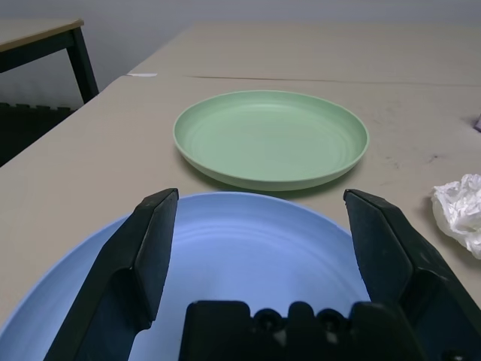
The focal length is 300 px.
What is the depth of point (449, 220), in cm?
19.7
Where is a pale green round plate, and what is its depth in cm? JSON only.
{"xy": [259, 139], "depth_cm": 31.7}
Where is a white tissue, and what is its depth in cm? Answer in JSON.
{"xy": [456, 199], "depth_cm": 21.1}
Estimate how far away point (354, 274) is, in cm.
16.8
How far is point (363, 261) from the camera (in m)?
0.103
